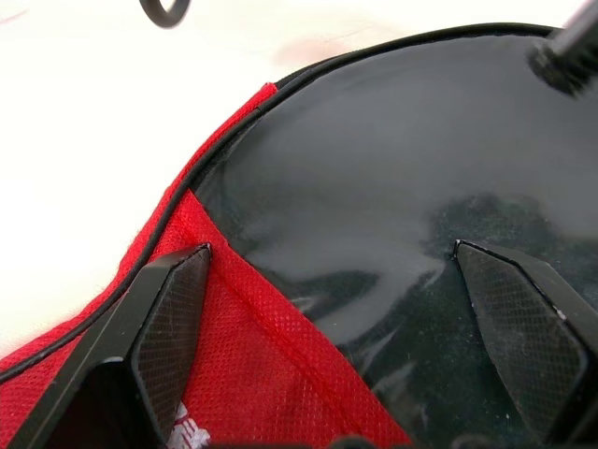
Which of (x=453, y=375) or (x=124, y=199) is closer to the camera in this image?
(x=453, y=375)

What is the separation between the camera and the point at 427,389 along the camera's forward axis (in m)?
0.088

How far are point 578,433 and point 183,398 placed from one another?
7.5 centimetres

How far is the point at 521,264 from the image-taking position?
0.076 m

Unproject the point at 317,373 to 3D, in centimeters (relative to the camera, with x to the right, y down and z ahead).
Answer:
(0.5, 3.4, 8.4)

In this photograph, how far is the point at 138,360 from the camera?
6.1 cm

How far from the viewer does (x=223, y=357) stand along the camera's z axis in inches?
3.51

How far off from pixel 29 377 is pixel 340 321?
0.074 metres

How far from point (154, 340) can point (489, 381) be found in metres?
0.077

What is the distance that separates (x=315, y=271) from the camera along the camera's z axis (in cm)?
10.2

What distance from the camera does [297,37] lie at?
171mm

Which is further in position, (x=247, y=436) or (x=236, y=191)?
(x=236, y=191)

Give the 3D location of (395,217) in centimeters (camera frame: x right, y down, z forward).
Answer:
(3.0, -0.2, 11.0)

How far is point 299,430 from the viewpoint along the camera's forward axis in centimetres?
8.0

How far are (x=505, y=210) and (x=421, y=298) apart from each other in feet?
0.129

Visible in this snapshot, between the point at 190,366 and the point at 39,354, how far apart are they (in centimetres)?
3.6

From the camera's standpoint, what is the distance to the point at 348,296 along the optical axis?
0.099 metres

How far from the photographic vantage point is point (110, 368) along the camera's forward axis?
0.187ft

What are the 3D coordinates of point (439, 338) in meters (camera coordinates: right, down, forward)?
(0.036, 0.028, 0.092)

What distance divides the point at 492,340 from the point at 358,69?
9.5 cm
